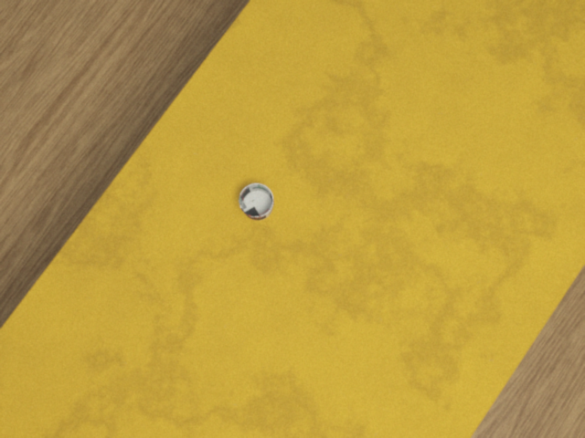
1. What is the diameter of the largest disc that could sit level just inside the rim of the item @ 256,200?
~4.5 centimetres
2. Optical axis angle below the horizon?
~81°
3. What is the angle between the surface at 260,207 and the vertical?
~90°
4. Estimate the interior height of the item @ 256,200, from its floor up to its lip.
~3.9 centimetres
